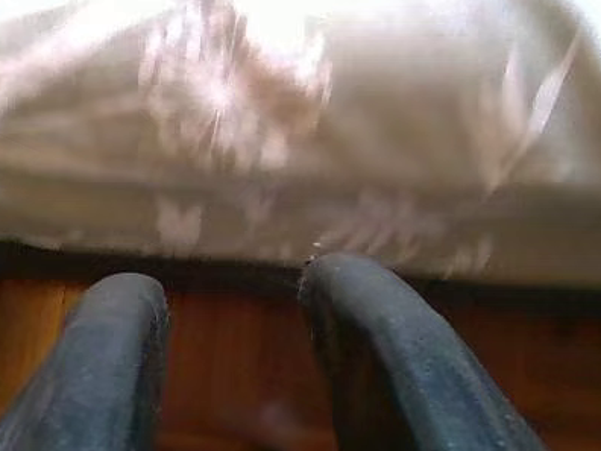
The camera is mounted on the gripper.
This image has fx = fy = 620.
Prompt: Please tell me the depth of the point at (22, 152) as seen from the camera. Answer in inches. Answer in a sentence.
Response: From where the picture was taken, the point at (22, 152) is about 12.6 in away.

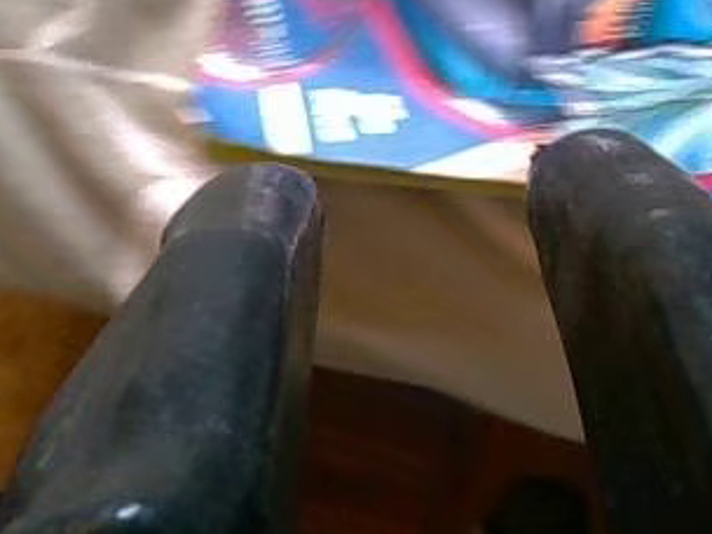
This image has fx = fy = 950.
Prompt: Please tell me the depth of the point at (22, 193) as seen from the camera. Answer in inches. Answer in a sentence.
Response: From where the picture was taken, the point at (22, 193) is about 11.5 in away.

